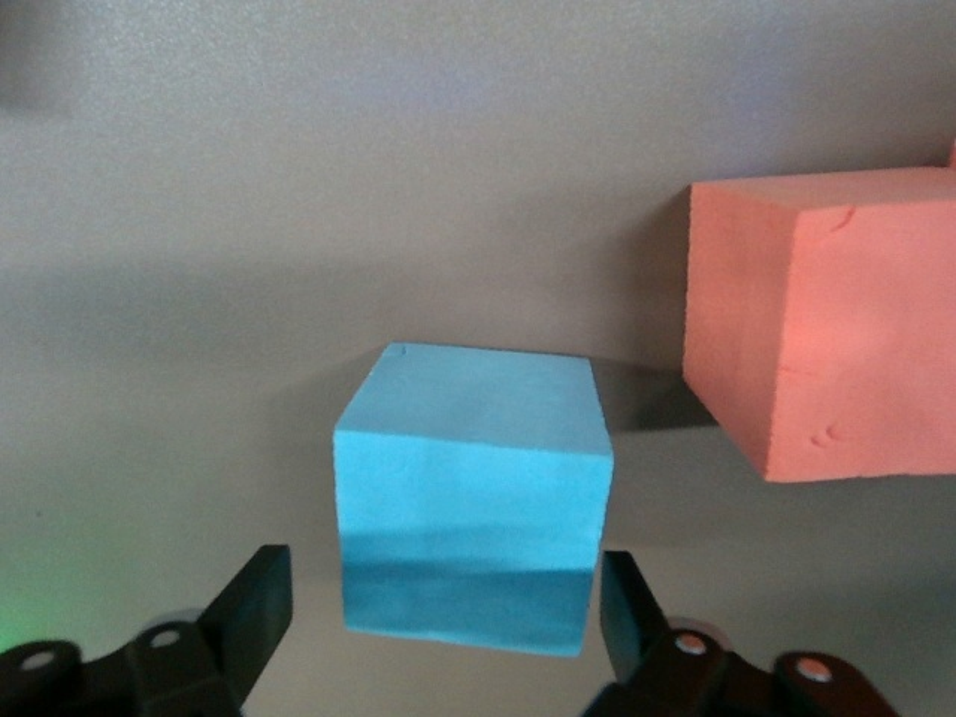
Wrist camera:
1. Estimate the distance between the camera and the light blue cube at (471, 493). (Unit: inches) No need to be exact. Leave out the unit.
5
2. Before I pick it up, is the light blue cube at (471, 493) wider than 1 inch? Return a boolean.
True
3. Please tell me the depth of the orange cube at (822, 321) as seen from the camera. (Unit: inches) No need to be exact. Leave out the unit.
4
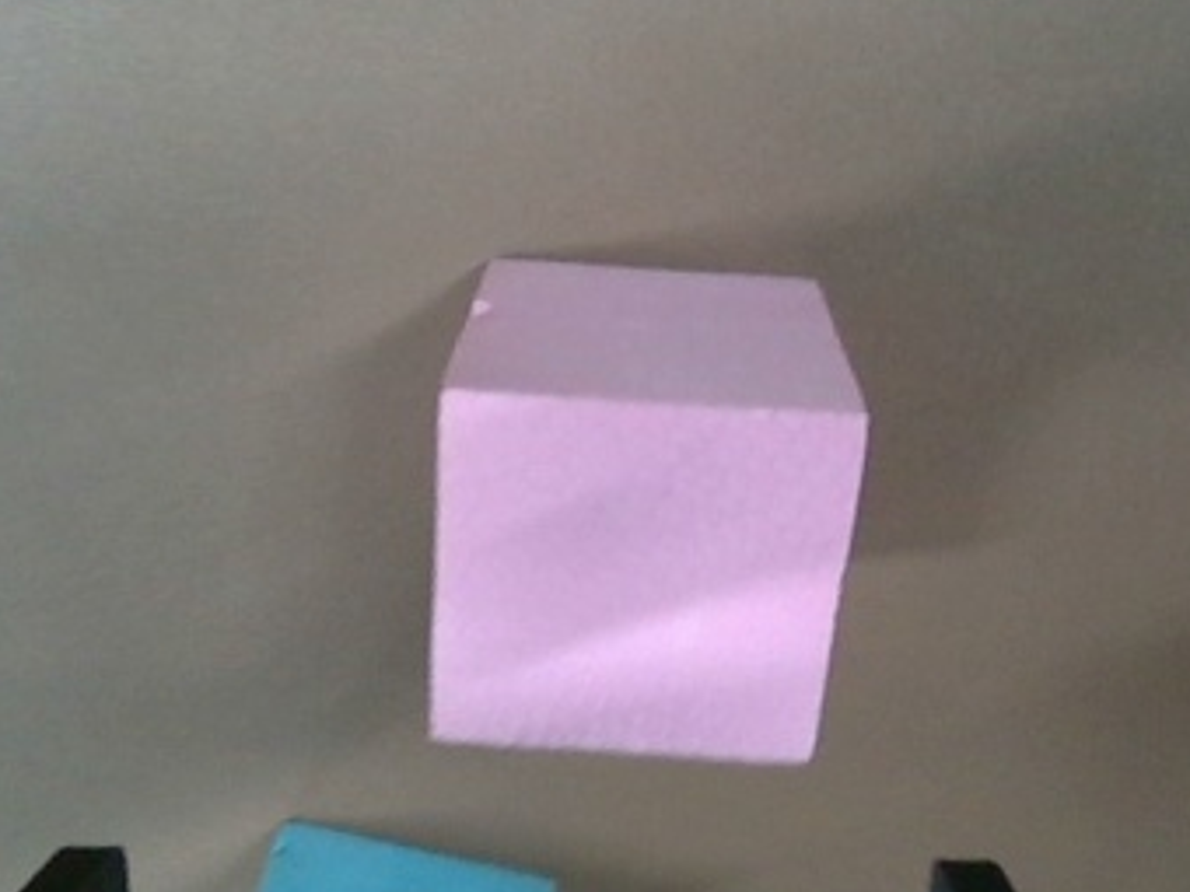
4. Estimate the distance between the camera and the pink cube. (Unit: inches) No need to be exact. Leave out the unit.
8
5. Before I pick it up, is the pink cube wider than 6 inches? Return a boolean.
False
